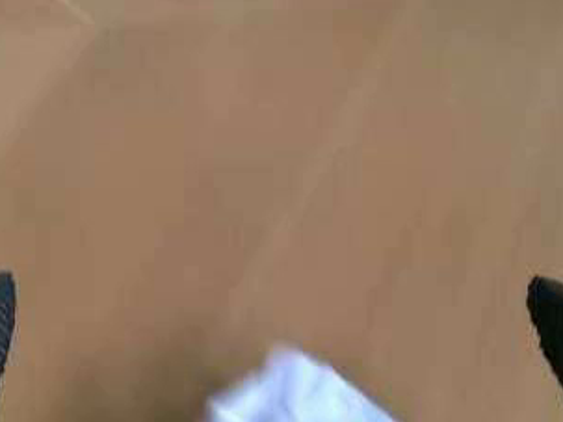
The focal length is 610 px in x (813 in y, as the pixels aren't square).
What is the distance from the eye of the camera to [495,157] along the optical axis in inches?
13.79

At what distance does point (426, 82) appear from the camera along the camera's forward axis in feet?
1.204

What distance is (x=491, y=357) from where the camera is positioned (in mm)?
294

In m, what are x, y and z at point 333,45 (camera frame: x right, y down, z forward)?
(0.029, -0.072, 0.370)

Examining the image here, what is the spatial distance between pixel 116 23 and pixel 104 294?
0.450ft

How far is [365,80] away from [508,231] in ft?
0.328

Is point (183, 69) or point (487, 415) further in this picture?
point (183, 69)

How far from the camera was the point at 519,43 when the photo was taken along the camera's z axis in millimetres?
394

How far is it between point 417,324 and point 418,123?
3.80 inches

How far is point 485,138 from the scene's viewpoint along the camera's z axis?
0.355 metres

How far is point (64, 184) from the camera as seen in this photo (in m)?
0.298

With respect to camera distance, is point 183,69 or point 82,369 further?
point 183,69

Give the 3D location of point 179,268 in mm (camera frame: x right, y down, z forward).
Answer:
(-50, 21, 288)

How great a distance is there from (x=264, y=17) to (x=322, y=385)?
0.678 feet

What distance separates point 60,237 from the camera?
28.5 cm

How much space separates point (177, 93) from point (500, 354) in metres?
0.194

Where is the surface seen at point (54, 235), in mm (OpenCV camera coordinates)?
(-111, 9, 285)

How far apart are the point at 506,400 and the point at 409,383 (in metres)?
0.045

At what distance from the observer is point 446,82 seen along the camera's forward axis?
1.212ft

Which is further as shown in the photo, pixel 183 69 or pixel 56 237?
pixel 183 69

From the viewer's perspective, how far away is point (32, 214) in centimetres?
28.8
